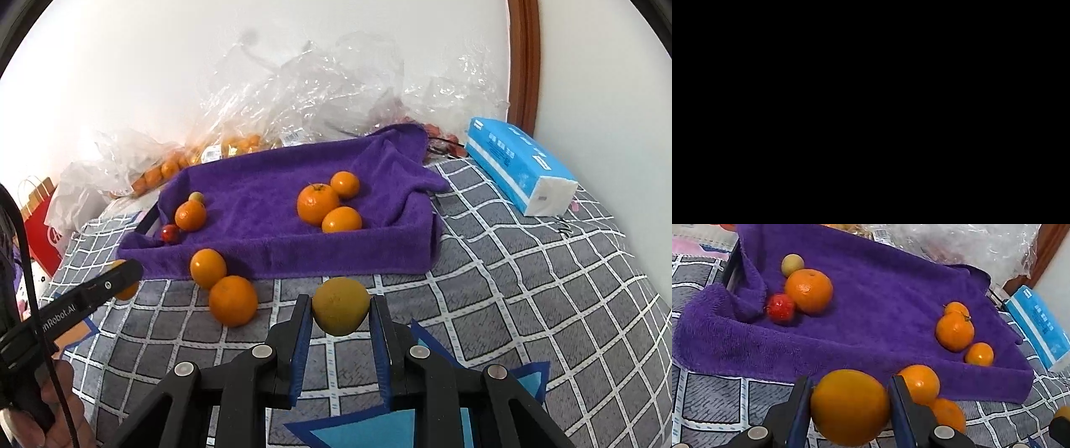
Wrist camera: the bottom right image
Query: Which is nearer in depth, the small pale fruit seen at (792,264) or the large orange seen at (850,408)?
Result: The large orange.
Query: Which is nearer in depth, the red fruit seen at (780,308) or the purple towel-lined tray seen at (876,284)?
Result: The red fruit.
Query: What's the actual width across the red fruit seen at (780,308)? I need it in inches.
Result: 0.9in.
